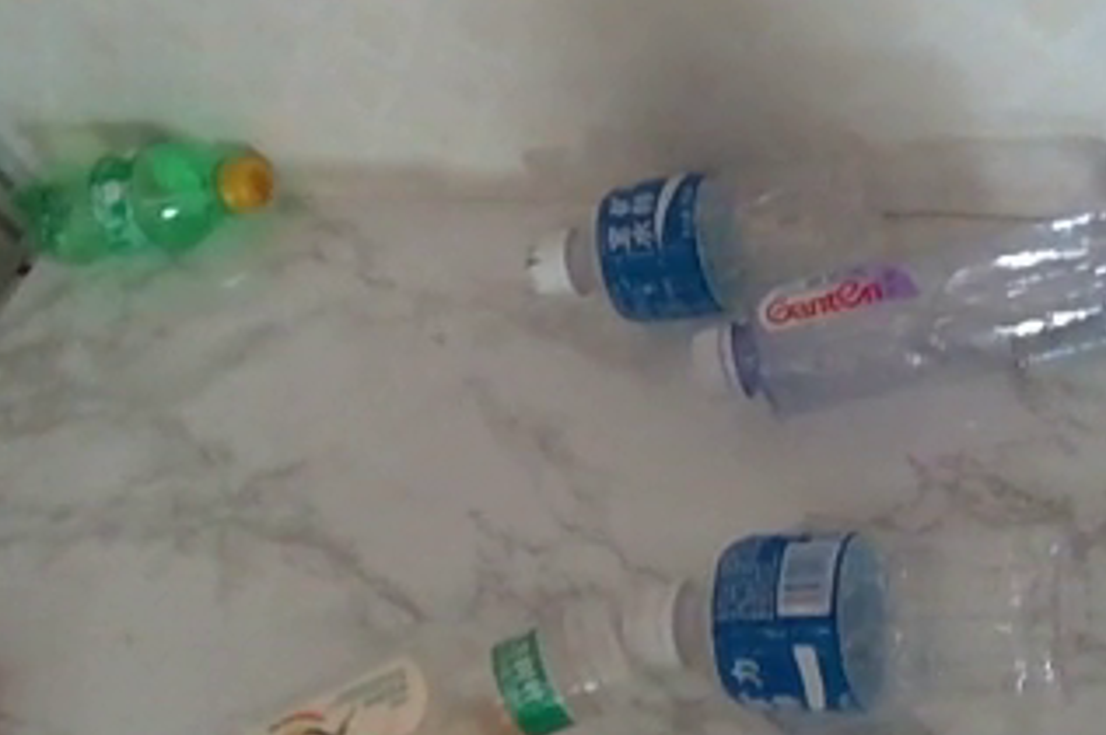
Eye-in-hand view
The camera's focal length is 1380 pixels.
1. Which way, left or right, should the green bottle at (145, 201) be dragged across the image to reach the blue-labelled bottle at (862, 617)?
Right
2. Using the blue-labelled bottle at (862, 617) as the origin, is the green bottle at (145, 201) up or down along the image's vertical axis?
Up
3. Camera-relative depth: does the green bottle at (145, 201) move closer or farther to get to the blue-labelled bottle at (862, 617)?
Closer
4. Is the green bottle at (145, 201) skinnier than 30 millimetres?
No
